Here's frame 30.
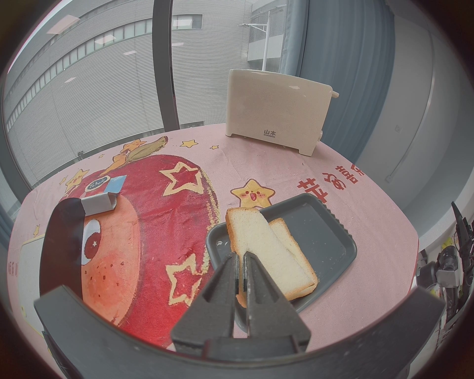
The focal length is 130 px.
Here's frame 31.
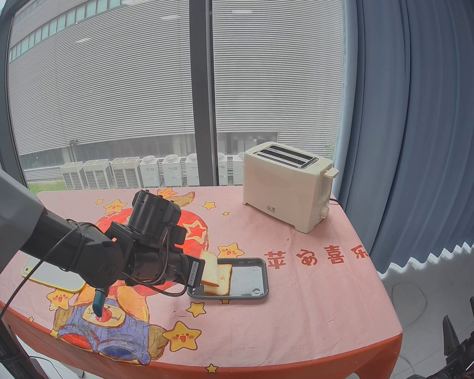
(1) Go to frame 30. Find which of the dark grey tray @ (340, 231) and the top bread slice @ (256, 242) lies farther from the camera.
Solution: The dark grey tray
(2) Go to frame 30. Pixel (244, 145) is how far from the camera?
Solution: Approximately 0.29 m
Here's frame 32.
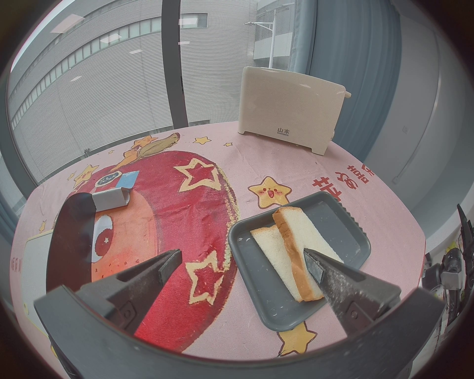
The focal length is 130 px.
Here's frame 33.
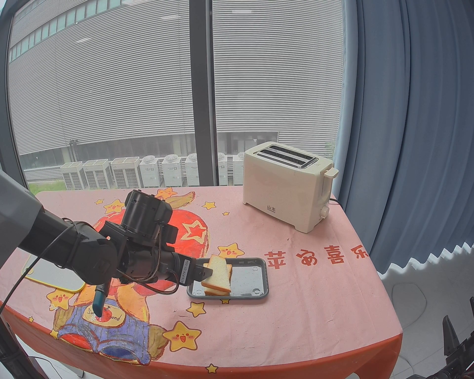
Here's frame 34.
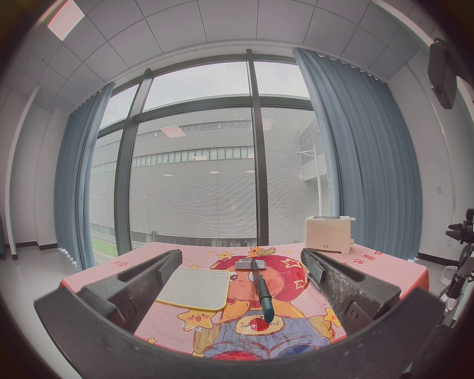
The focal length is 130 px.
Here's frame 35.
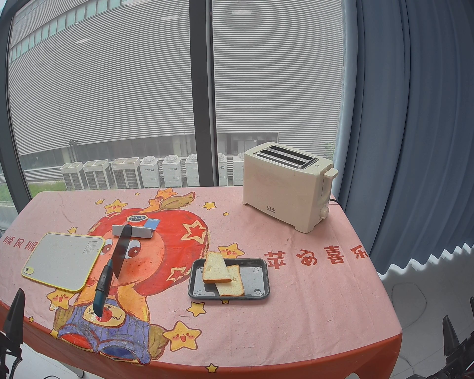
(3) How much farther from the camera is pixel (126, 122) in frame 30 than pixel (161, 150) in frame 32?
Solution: 0.30 m
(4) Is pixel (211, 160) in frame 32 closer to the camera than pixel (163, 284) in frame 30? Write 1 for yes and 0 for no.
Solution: 0
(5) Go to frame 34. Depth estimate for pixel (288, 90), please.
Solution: Approximately 1.14 m
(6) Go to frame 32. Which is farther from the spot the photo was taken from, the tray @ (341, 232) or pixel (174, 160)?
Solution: Pixel (174, 160)
